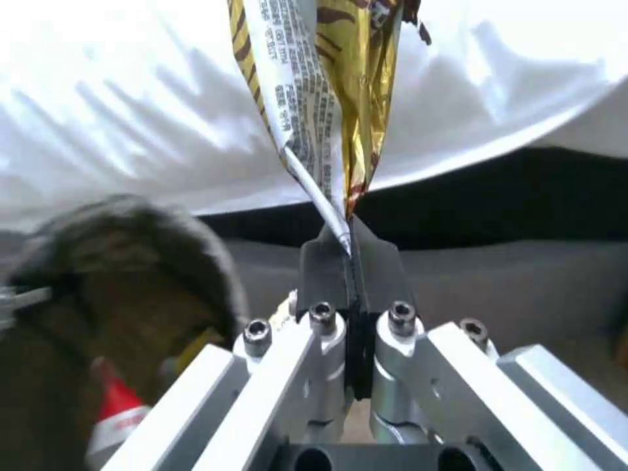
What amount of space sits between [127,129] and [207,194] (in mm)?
137

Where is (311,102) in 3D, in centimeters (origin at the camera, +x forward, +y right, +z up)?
(10.8, -0.2, 3.4)

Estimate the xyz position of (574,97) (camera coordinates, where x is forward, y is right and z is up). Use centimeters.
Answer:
(32.5, 26.3, 10.6)

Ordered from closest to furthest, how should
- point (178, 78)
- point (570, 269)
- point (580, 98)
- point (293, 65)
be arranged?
1. point (293, 65)
2. point (580, 98)
3. point (178, 78)
4. point (570, 269)

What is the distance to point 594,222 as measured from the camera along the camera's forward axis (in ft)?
1.69

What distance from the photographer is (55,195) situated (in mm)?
594

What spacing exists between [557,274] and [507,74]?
363mm

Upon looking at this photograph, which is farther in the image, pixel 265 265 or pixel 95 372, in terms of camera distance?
pixel 265 265

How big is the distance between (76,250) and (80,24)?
0.29 metres

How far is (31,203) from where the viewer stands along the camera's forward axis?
617mm

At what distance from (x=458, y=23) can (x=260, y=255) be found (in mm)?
404

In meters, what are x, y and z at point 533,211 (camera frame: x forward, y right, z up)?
(0.514, 0.350, 0.029)

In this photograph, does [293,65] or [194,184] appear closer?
[293,65]

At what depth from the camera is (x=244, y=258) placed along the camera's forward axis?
586 millimetres

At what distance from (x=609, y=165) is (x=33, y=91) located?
87.4 centimetres

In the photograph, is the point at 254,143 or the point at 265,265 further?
the point at 265,265

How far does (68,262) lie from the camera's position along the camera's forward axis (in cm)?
30.9

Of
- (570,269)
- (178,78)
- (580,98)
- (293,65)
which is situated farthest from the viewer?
(570,269)

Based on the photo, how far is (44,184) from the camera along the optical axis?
22.89 inches

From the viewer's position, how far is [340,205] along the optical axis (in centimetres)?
11.6

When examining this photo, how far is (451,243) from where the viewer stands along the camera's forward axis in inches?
22.16

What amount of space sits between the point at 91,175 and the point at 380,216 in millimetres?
503

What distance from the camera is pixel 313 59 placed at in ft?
0.35
